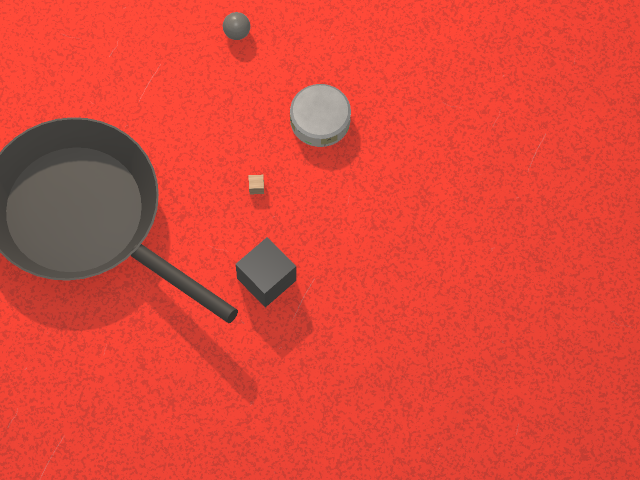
Question: Estimate depth: the block near (256,184). [meters]
Answer: 2.24 m

Question: Distance, the block near (256,184) to the ball near (236,26)? [meters]
Answer: 0.24 m

Question: What's the 3D distance point (339,11) to point (101,134)? [meters]
Answer: 0.39 m

